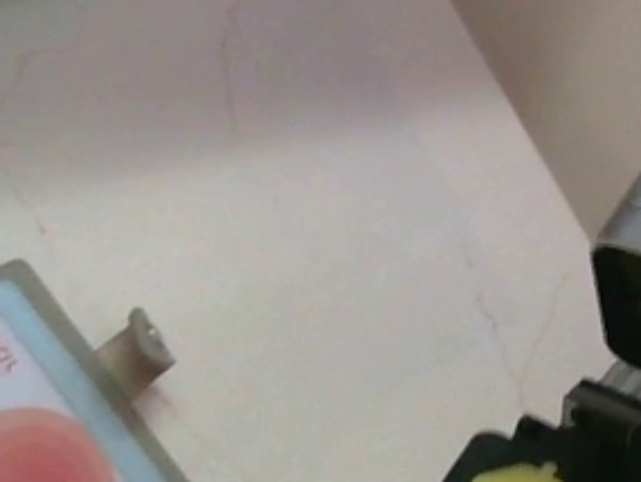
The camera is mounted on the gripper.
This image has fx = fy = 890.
Weighing the spot at pixel (480, 399) against the spot at pixel (163, 266) for camera distance, the nearer is the spot at pixel (163, 266).
Seen from the camera, the pale table at (280, 61) lies at a depth of 49 centimetres.
The spot at pixel (52, 433) is at a depth of 29 centimetres.
In this image, the depth of the spot at pixel (543, 235) is roughly 61 centimetres.
A string stretched from the spot at pixel (387, 246) to the pale table at (280, 61) would measure 12 centimetres.
